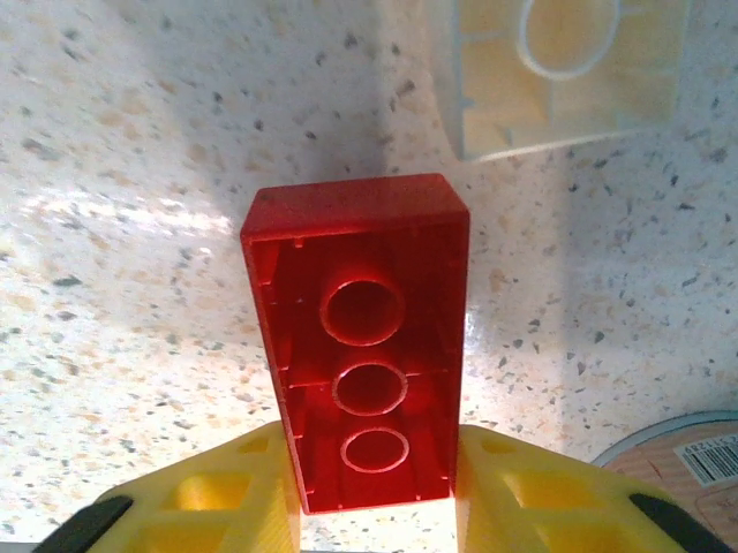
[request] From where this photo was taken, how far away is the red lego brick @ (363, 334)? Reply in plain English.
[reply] Its depth is about 0.070m.
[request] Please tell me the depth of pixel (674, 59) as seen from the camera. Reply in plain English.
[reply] The depth is 0.063m.
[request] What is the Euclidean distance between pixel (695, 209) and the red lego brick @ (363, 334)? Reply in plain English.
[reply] About 0.081m.
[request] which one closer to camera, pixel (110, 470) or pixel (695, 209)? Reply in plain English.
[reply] That's pixel (695, 209).
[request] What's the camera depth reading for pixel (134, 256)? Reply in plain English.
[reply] That's 0.095m.
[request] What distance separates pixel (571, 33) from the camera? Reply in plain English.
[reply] 0.060m.
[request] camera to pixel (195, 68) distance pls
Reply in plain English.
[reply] Looks like 0.079m.
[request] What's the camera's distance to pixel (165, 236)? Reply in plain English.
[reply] It's 0.094m away.
